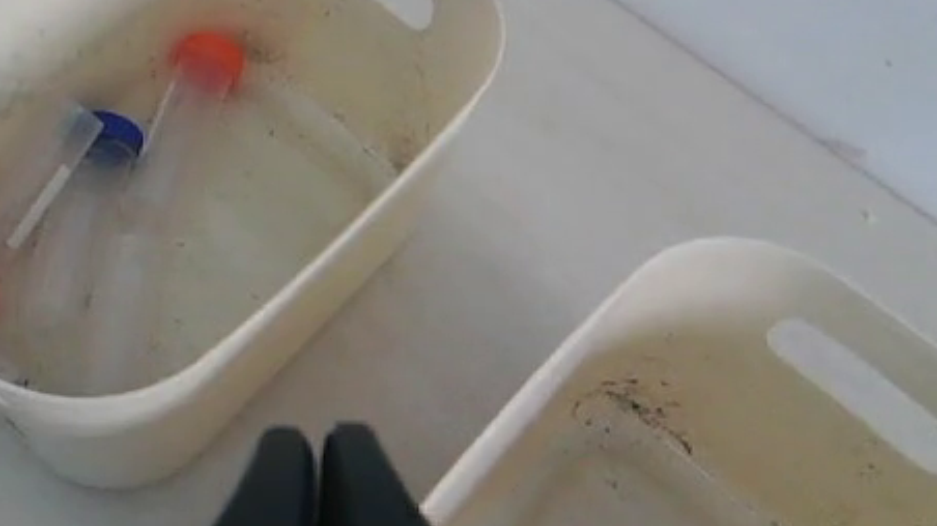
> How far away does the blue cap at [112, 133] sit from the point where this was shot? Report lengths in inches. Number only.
18.9
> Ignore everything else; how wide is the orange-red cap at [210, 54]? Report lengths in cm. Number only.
3.8
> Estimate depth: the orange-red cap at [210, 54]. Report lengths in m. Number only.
0.522
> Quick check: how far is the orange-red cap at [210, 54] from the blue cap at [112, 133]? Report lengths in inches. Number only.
2.9
